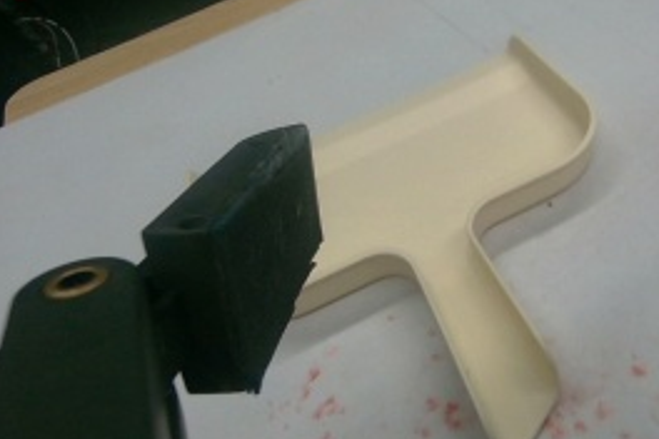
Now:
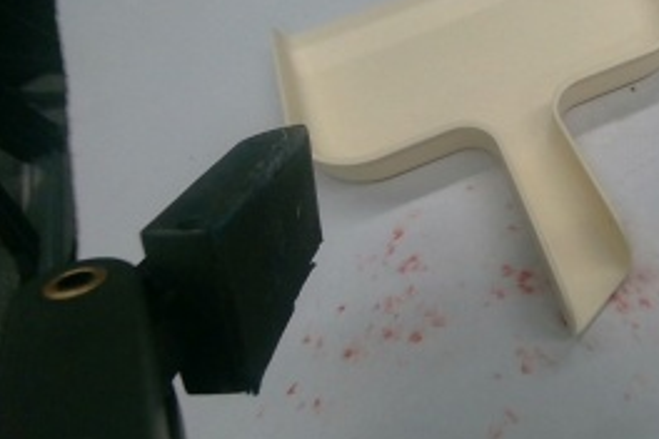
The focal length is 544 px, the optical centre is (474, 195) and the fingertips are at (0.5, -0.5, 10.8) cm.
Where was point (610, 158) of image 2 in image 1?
[529, 275]
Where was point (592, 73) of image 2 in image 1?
[506, 191]
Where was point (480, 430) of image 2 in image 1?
out of view
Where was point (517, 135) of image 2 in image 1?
[434, 258]
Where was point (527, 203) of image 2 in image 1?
[447, 328]
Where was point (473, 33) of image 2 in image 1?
[389, 163]
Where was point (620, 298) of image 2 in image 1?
[553, 424]
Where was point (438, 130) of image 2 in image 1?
[352, 260]
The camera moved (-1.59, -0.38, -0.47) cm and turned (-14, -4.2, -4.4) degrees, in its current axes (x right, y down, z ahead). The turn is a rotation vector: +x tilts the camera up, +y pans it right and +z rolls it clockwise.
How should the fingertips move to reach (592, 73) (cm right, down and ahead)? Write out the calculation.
Same point in image 1: (506, 191)
Lens distortion: small
Corrected for the turn = (506, 191) rotated by (14, 4.2, 4.4) degrees = (554, 59)
Parallax in x = 554 - 592 = -38 px
Pixels from centre = 554 - 474 = 80 px
Depth = (focal length * move right - pixels from centre * move ahead) / parallax = (544 * (-1.59) - 80 * (-0.47)) / (-38) = (-864.96 - (-37.6)) / (-38) = -827.36 / (-38) = 21.8 cm
Right of the camera = (x - centre x) * depth / focal length = (592 - 474) * 21.8 / 544 = 4.7 cm
Down from the camera = (y - centre y) * depth / focal length = (73 - 195) * 21.8 / 544 = -4.9 cm
Offset = (right, down, depth) - fingertips = (4.7, -4.9, 21.8) - (0.5, -0.5, 10.8) = (4.2, -4.4, 11.0) cm
Between the fingers? no
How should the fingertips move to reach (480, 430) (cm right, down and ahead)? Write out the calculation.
Same point in image 1: out of view, so can't triangulate
Estimated depth: about 17.0 cm
Right of the camera = (x - centre x) * depth / focal length = (480 - 474) * 17.0 / 544 = 0.2 cm
Down from the camera = (y - centre y) * depth / focal length = (430 - 195) * 17.0 / 544 = 7.3 cm
Offset = (right, down, depth) - fingertips = (0.2, 7.3, 17.0) - (0.5, -0.5, 10.8) = (-0.3, 7.8, 6.2) cm
Between the fingers? no
